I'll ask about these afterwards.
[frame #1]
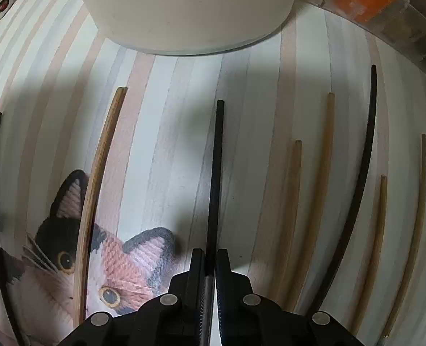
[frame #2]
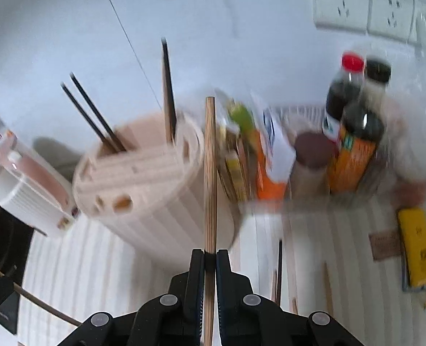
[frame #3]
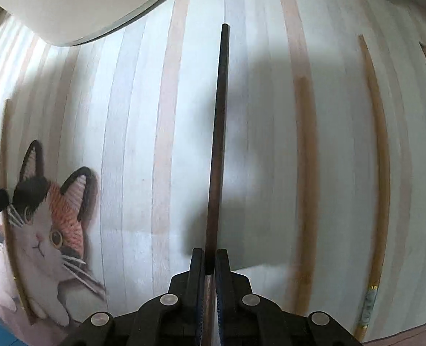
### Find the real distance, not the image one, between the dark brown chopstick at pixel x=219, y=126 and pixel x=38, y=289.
18.6 cm.

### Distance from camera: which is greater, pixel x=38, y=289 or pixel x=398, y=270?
Pixel x=38, y=289.

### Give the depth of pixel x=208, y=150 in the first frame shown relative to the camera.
13.9 cm.

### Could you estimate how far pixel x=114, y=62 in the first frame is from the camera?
14.4 cm.

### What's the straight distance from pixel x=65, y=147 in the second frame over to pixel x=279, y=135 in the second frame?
48.6 cm.

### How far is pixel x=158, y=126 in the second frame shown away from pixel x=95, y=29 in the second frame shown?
21.0 cm.

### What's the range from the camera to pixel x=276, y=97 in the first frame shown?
14.3 cm.

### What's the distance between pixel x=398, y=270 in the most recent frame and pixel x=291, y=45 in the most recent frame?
16.2 cm.

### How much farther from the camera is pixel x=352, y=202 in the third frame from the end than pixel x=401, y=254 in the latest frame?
3.7 cm.

